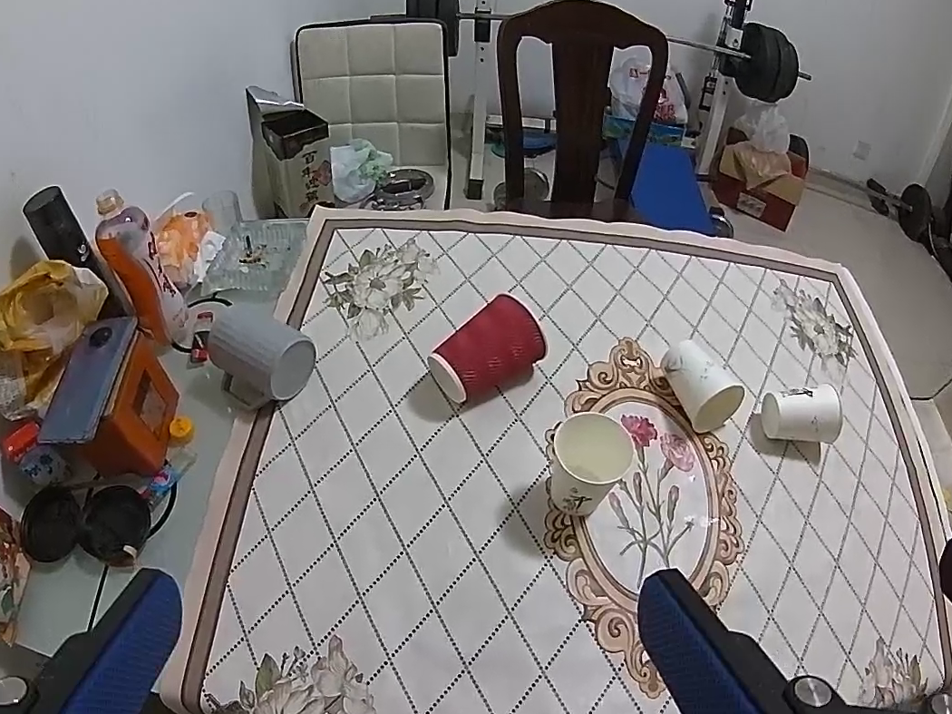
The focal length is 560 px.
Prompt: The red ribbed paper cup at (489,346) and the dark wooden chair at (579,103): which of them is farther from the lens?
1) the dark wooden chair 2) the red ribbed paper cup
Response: 1

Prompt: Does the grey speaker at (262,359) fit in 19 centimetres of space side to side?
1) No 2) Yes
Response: 2

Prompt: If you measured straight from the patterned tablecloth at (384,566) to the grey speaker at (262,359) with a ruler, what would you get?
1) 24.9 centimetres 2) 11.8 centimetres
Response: 1

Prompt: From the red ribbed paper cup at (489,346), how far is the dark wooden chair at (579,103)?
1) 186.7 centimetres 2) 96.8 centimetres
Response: 2

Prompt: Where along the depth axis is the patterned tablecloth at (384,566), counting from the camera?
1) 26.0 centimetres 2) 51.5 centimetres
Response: 2

